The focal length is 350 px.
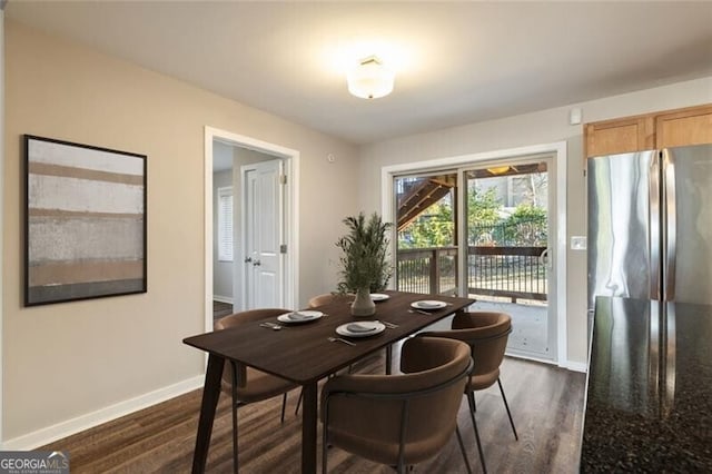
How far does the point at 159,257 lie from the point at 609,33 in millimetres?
3395

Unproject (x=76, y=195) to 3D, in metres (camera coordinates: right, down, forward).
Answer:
(-1.79, -0.27, 2.21)

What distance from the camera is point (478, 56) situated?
7.68 feet

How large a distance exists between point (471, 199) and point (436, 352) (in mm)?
2641

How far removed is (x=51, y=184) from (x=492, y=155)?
3.68 meters

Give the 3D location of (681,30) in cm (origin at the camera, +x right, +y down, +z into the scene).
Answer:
(196, -124, 208)

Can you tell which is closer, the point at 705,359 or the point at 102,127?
the point at 705,359

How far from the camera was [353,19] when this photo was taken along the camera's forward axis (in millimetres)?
1945

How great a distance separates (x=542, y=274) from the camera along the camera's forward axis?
11.5ft

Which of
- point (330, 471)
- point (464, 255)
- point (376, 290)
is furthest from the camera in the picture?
point (464, 255)

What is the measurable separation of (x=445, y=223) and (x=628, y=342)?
3049 millimetres

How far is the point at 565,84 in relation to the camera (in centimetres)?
278

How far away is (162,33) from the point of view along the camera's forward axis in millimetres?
2113

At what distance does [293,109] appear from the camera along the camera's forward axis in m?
3.37

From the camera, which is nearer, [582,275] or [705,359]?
[705,359]

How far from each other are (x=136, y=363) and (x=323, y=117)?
2724 mm

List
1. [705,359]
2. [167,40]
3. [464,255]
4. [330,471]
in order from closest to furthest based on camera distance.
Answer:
[705,359]
[330,471]
[167,40]
[464,255]

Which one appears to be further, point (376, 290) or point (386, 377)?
point (376, 290)

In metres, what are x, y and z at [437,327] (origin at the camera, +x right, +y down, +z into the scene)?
(1.02, 1.13, 4.30)

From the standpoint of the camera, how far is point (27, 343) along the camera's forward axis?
6.73ft

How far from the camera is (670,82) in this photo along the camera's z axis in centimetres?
277

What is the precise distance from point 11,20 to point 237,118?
1507 mm

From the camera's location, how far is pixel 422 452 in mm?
1284
